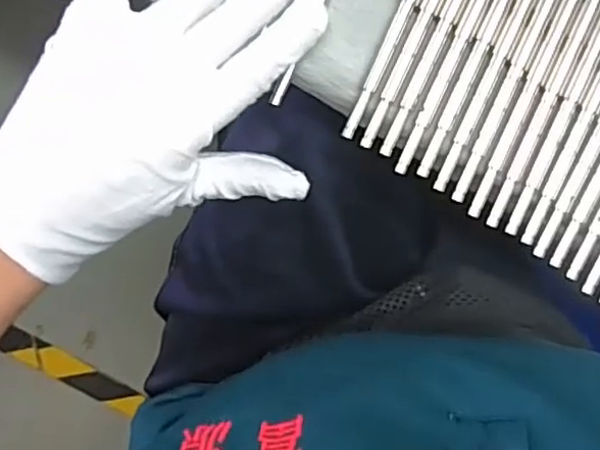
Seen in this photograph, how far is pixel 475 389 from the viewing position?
9.78 inches

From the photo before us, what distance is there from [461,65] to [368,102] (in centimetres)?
4.7

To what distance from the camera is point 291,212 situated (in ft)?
1.249

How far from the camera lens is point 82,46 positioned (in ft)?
0.893

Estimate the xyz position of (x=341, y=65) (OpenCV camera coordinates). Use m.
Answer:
(0.020, -0.075, 0.299)

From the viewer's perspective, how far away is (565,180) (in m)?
0.302

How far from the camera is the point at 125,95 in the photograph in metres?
0.274

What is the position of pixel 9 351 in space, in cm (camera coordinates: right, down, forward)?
(-43.1, 17.6, 108.7)

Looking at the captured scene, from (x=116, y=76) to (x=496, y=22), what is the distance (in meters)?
0.172

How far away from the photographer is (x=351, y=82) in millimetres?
300

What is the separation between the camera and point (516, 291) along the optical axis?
374mm

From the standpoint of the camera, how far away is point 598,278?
310 mm

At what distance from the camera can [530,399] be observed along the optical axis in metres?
0.240

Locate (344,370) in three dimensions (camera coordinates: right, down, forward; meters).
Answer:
(0.018, 0.052, 0.263)
